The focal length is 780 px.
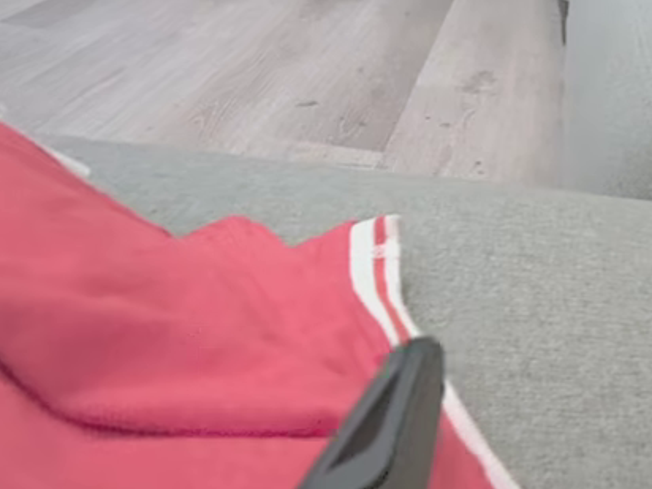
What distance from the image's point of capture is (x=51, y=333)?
14.7 cm

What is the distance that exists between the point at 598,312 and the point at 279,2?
5.585 feet

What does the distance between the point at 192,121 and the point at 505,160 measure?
1.513 feet

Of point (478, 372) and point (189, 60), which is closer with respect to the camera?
point (478, 372)

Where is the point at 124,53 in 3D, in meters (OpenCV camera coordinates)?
(-0.321, -0.322, 1.512)

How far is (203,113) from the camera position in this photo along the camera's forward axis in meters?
1.306

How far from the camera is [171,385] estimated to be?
143mm

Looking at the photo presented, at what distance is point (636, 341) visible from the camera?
0.214 m

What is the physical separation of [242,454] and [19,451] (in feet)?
0.101

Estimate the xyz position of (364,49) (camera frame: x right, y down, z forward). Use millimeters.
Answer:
(80, -380, 1598)

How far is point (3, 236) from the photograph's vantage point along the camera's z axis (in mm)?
181

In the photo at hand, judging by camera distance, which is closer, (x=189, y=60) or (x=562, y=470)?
(x=562, y=470)

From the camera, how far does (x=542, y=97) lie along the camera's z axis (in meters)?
1.423

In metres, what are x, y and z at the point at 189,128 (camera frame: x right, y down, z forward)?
(-0.183, -0.164, 1.251)

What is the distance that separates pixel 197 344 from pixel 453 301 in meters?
0.107

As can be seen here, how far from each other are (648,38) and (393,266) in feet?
1.746

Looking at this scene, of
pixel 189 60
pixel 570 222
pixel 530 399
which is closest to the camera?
pixel 530 399

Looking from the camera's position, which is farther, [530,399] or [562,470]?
[530,399]

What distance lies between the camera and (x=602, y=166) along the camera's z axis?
1.961ft

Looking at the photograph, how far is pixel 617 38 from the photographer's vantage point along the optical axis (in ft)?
2.369

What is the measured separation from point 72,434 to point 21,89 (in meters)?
1.305

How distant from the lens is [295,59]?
1.524 metres

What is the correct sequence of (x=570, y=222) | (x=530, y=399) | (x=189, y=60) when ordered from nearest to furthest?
(x=530, y=399) < (x=570, y=222) < (x=189, y=60)
